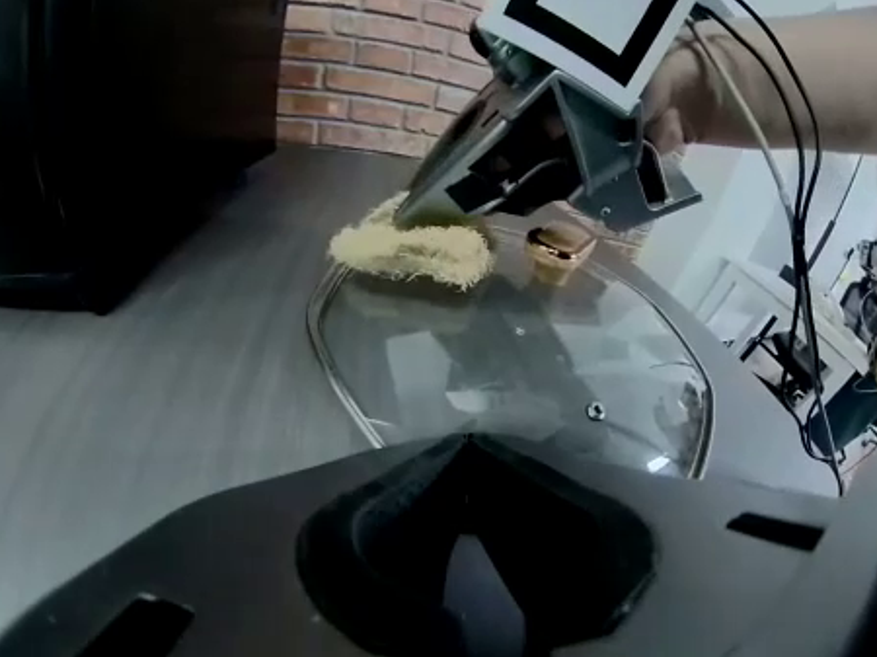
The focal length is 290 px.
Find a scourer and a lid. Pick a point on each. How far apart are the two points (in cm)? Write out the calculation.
Scourer: at (410, 252), depth ≈ 16.6 cm
Lid: at (509, 377), depth ≈ 17.1 cm
Gap in the image plane ≈ 9.4 cm
Depth gap = 17.1 − 16.6 = 0.5 cm
Total distance = √(gap in the image plane² + depth gap²) = √(9.4² + 0.5²) = 9.4 cm
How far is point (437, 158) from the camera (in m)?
0.166
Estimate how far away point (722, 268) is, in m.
0.869
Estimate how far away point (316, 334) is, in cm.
16.3
